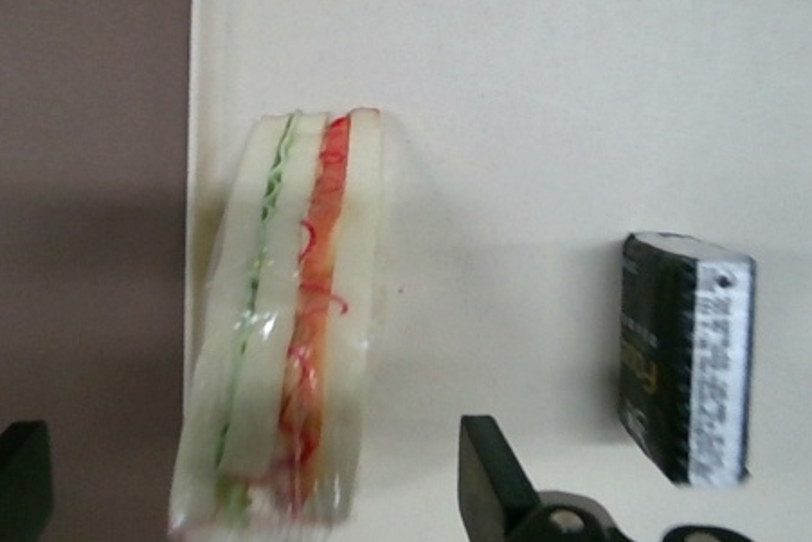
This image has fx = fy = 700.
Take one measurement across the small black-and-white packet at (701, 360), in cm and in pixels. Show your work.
Real size ≈ 4.6 cm
Opposite edges: (620, 358), (751, 362)
Size in pixels = √((751 − 620)² + (362 − 358)²) = 131 px
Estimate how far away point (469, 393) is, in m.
0.275
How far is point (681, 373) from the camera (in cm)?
22.0
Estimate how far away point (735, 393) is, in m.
0.220
